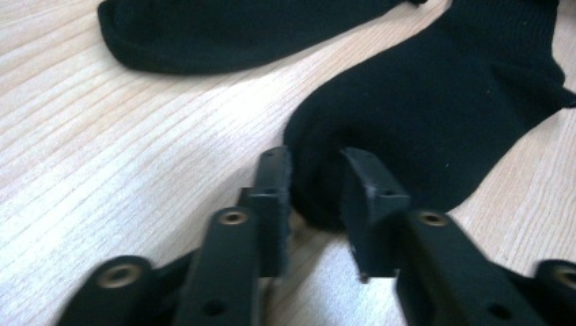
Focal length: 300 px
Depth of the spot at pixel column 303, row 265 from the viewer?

about 10.3 cm

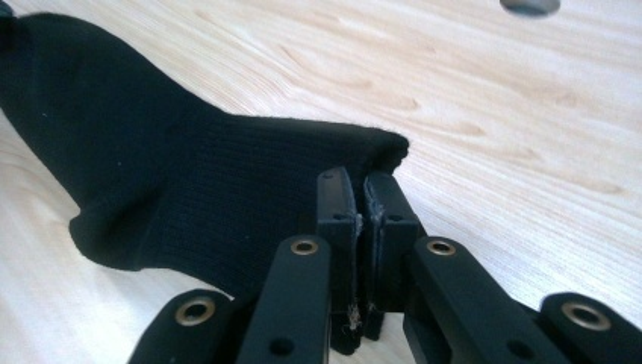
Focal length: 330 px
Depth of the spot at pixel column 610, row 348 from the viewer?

about 5.0 cm

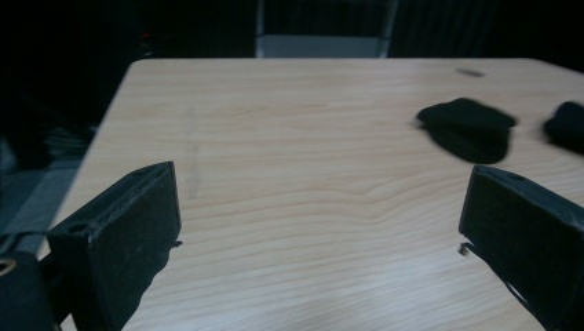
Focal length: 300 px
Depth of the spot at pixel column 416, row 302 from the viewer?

about 15.4 cm

